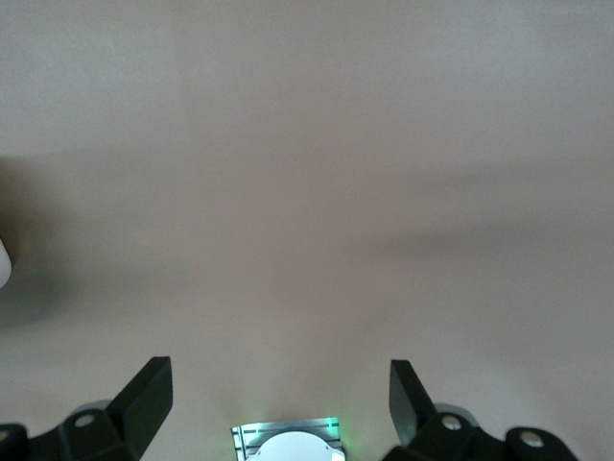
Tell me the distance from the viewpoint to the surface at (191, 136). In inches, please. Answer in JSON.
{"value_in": 19.7}

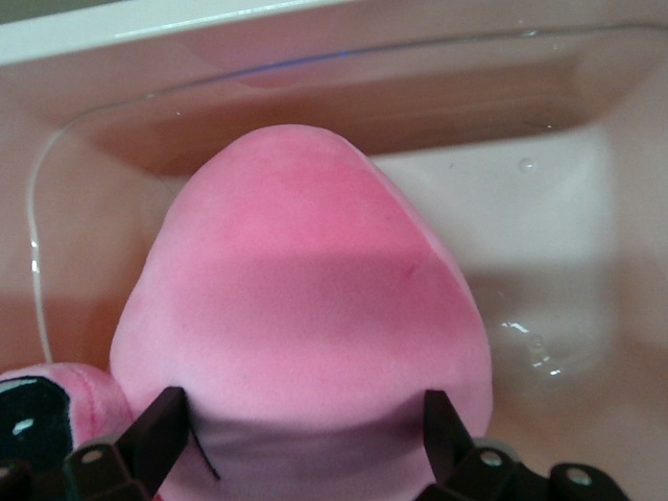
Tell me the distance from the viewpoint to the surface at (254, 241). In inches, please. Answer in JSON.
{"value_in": 5.8}

